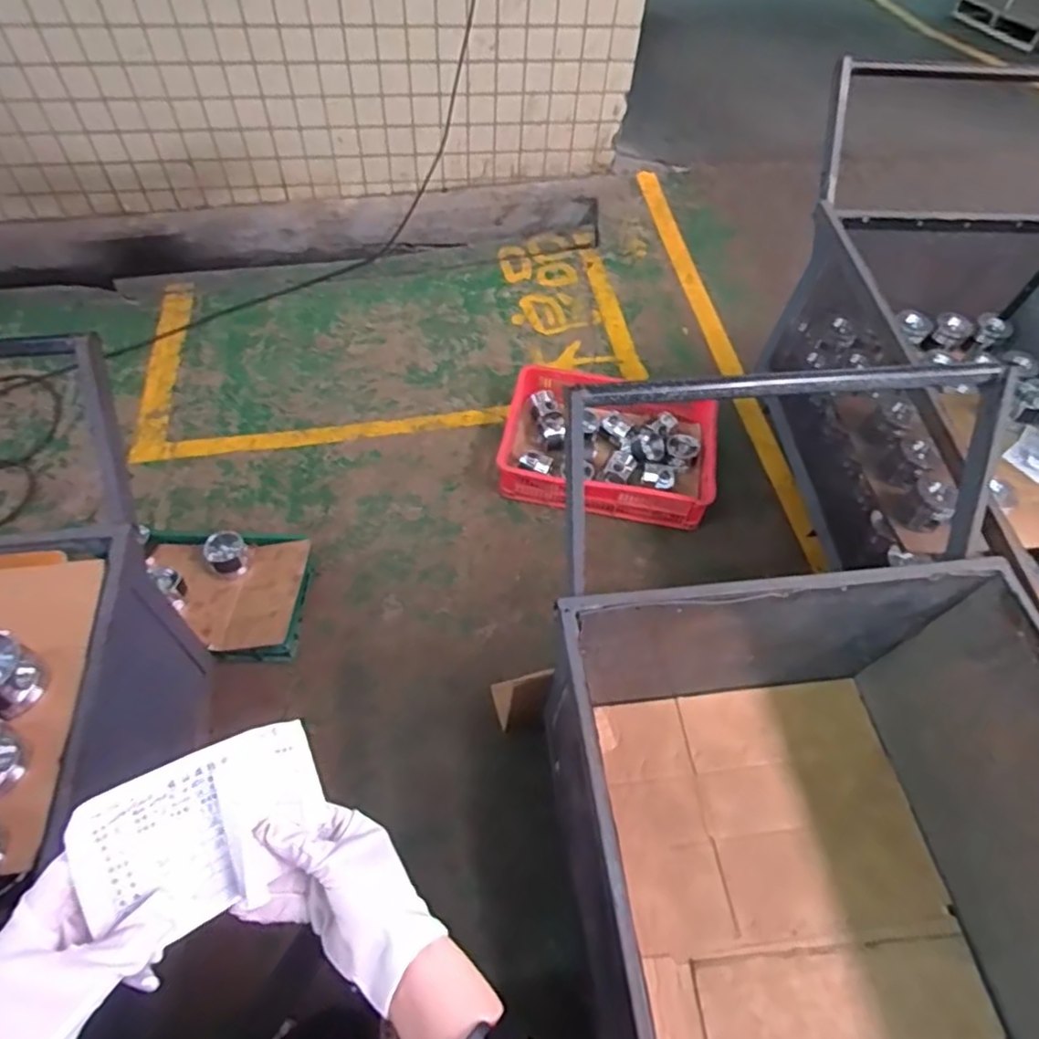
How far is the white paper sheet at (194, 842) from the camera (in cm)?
40.9
